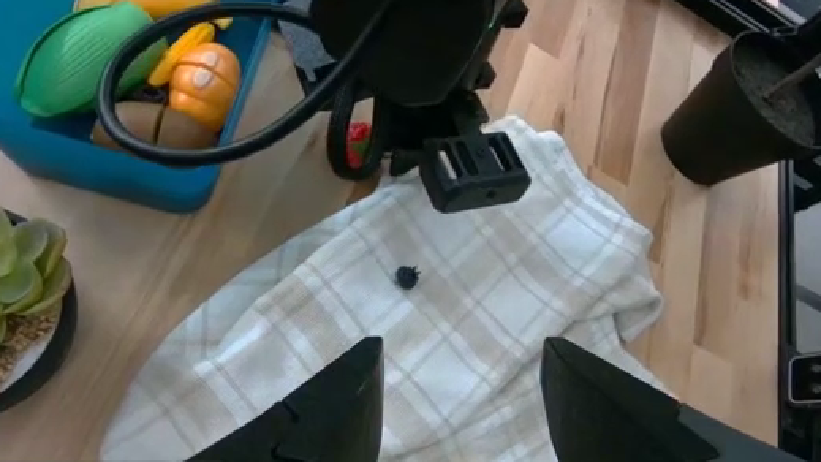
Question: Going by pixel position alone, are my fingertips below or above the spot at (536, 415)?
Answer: Above

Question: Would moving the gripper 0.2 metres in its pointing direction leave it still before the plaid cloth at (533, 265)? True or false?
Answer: True

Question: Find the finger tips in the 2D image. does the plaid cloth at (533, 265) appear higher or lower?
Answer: Higher

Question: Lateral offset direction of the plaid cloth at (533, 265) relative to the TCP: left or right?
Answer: Right

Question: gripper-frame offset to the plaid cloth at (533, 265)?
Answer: Right by 0.069 metres; down by 0.067 metres; forward by 0.264 metres

